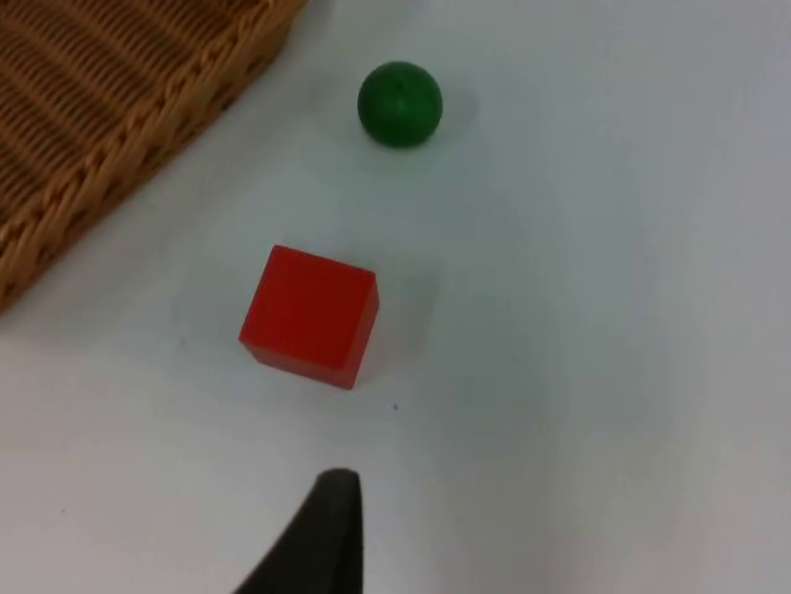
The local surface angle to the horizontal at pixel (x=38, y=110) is 1°.
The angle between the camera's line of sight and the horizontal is 71°.
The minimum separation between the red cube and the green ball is 8.3 cm.
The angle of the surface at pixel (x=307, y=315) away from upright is 89°.
